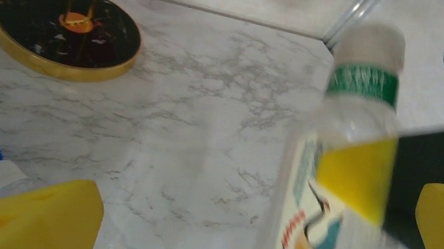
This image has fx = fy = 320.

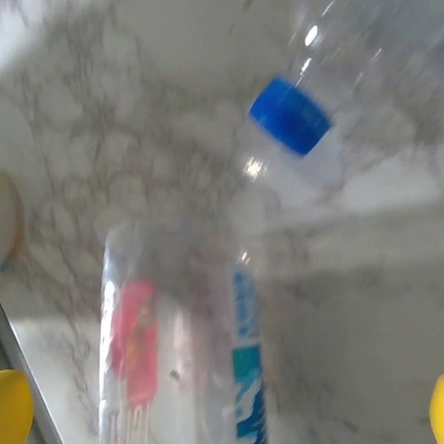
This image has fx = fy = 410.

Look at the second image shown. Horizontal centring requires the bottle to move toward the left.
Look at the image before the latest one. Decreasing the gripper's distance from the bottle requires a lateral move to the right.
